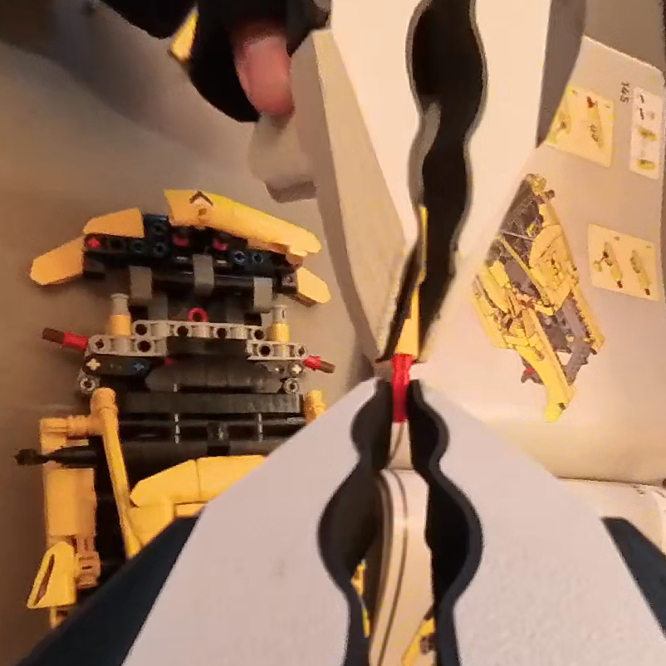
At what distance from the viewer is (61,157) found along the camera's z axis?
12.13 inches

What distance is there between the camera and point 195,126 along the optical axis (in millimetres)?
332

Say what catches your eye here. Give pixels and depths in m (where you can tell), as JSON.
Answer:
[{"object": "open instruction booklet", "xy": [570, 281], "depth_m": 0.382}, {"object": "small red pin", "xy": [399, 404]}]

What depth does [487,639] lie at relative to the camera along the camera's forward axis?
0.07 metres

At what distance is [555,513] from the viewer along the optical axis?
0.09 meters

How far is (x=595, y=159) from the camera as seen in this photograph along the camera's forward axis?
1.352 ft
